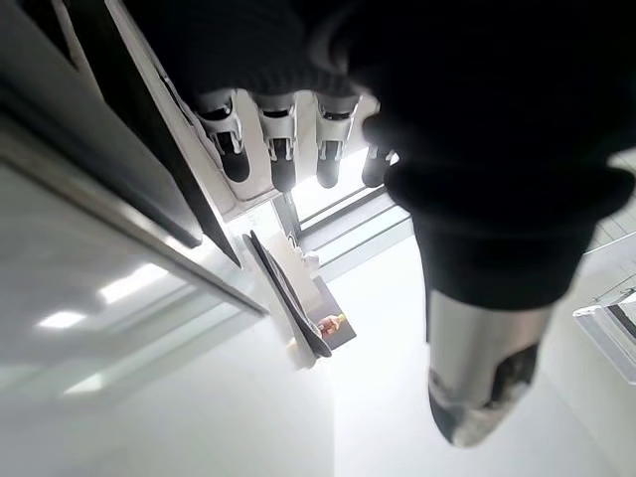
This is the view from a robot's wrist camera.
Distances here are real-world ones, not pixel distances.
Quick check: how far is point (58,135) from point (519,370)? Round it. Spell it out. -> Ten centimetres
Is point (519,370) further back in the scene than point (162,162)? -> No
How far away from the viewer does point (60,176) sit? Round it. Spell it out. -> Five centimetres
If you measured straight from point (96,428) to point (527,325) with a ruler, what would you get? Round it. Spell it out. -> Nine centimetres
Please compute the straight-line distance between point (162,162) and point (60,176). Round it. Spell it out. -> Eighteen centimetres
